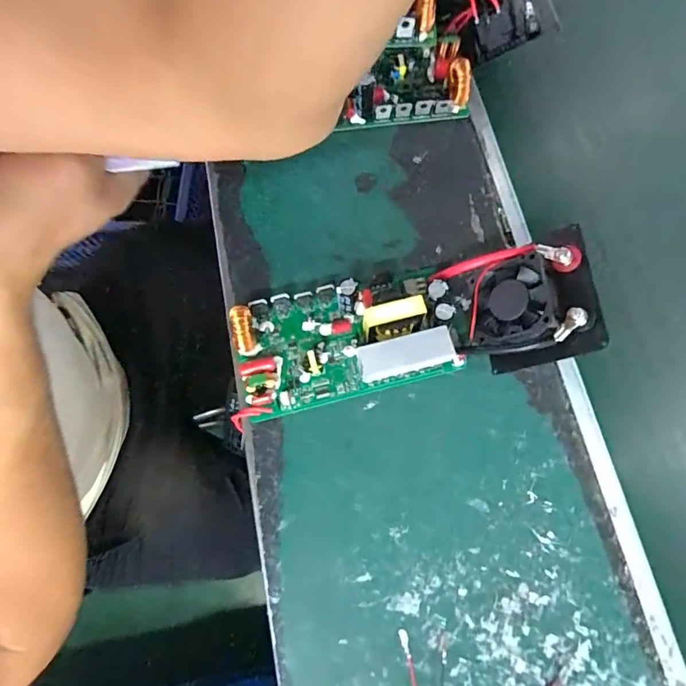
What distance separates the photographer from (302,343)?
1.247 feet

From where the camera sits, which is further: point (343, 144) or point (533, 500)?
point (343, 144)

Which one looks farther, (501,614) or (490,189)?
(490,189)

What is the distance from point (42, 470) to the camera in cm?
24.7

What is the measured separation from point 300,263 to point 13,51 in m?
0.262

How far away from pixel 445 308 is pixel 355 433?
4.98 inches

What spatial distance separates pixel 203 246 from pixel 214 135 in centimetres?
41.6

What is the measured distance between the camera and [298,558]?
34.0cm

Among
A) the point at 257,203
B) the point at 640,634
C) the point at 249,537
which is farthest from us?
the point at 249,537

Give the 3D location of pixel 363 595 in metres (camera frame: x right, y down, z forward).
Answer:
(0.015, 0.190, 0.330)

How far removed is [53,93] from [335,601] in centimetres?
34.8

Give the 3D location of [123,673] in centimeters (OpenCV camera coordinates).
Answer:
(-47.4, 71.1, 94.5)

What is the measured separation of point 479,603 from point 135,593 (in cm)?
100.3

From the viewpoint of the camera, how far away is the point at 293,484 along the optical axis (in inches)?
13.94

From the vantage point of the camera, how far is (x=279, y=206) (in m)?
0.424

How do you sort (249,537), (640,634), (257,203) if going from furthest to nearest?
(249,537), (257,203), (640,634)

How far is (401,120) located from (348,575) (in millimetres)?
420

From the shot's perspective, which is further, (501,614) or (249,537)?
(249,537)

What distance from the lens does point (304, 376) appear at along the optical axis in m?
0.370

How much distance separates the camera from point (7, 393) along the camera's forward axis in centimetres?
22.2

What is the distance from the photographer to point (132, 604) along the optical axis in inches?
39.70

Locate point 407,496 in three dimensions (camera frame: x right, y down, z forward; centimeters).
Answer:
(5.1, 12.2, 34.8)

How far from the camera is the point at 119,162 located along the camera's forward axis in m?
0.240
